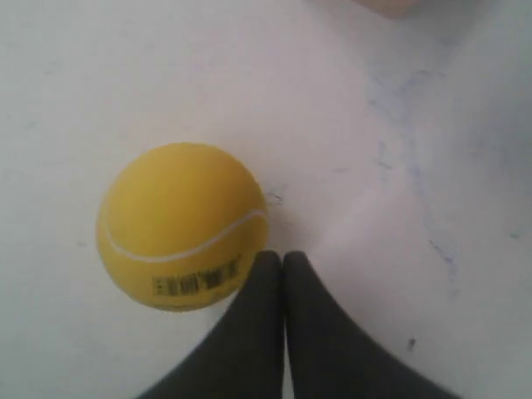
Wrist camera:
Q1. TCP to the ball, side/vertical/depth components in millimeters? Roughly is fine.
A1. left by 27 millimeters; up by 20 millimeters; forward by 9 millimeters

